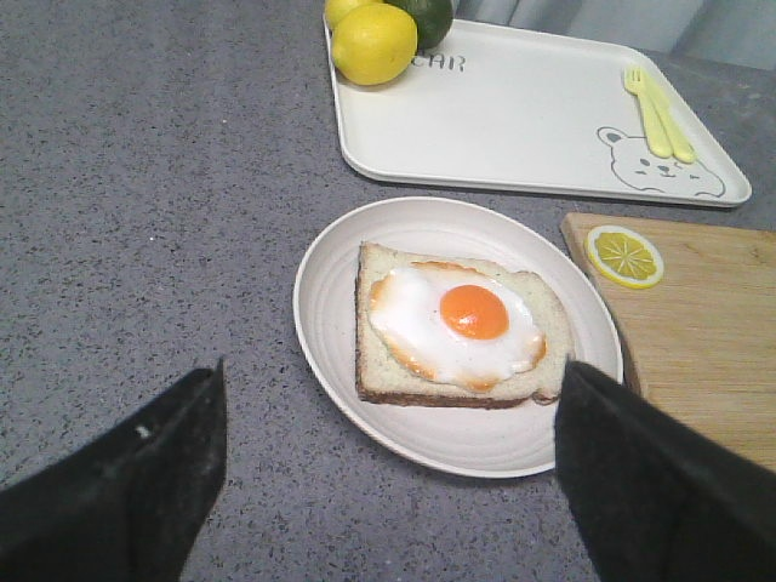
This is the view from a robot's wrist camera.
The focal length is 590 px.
Can the hand, opened 0.089 m, get around the egg-topped sandwich at [456, 332]?
No.
I need the actual distance from the plate at [462, 441] to the lemon at [621, 254], not the on-screen one. Reply in plain English.
The straight-line distance between the plate at [462, 441] and the lemon at [621, 254] is 0.199 m.
Who's farther from the camera here, the lemon at [621, 254] or the egg-topped sandwich at [456, 332]? Reply in plain English.
As for the lemon at [621, 254] and the egg-topped sandwich at [456, 332], the farther away is the lemon.
